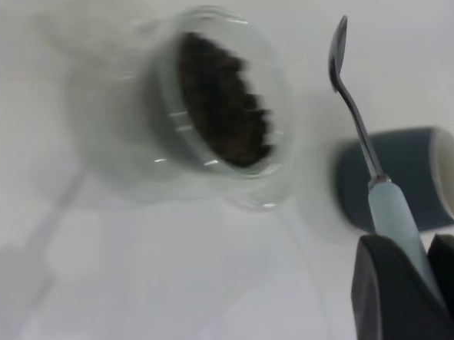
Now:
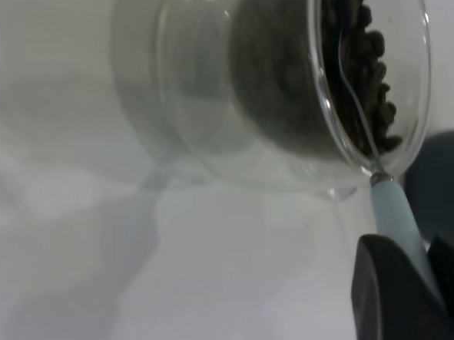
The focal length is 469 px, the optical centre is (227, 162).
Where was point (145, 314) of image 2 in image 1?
[116, 328]
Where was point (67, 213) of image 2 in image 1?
[41, 262]
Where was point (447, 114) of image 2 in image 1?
[376, 120]
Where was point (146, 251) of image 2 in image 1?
[109, 280]
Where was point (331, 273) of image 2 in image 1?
[280, 274]
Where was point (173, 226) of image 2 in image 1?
[129, 258]
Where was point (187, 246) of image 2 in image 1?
[143, 272]
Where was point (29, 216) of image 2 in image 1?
[14, 269]
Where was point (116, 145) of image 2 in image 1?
[72, 206]
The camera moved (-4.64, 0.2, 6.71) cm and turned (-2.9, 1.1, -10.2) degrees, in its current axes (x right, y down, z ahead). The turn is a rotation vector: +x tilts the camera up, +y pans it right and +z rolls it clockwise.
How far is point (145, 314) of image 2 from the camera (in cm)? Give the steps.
In image 1: (116, 328)
Lens distortion: small
With the camera's turn undone = (116, 328) rotated by (2.9, -1.1, 10.2) degrees = (83, 280)
Parallax in x = 83 - 145 = -62 px
Pixels from centre = 83 - 227 = -144 px
Depth = (focal length * move right - pixels from centre * move ahead) / parallax = (469 * (-4.64) - (-144) * 6.71) / (-62) = (-2176.16 - (-966.24)) / (-62) = -1209.92 / (-62) = 19.5 cm
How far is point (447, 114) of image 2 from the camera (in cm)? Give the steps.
In image 1: (376, 120)
Lens distortion: small
With the camera's turn undone = (376, 120) rotated by (2.9, -1.1, 10.2) degrees = (374, 123)
Parallax in x = 374 - 447 = -73 px
Pixels from centre = 374 - 227 = 147 px
Depth = (focal length * move right - pixels from centre * move ahead) / parallax = (469 * (-4.64) - 147 * 6.71) / (-73) = (-2176.16 - 986.37) / (-73) = -3162.53 / (-73) = 43.3 cm
